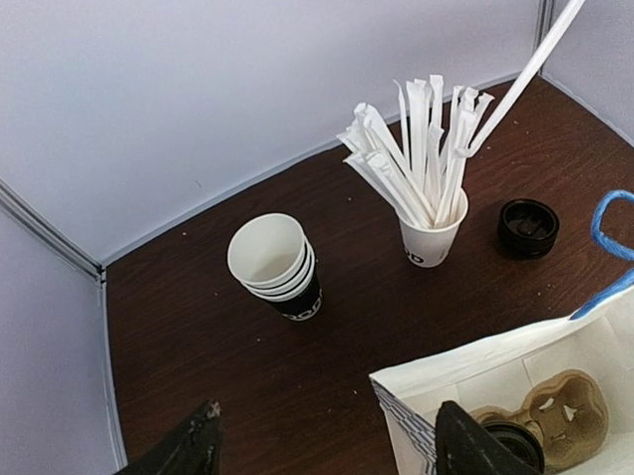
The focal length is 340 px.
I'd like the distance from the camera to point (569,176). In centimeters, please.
47.5 cm
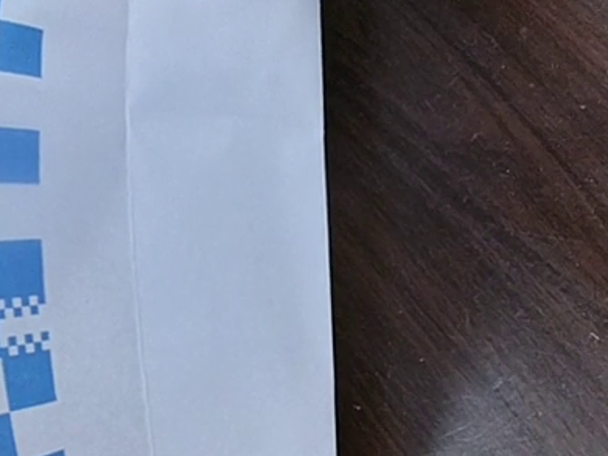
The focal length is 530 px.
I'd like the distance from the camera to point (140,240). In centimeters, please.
12.0 cm
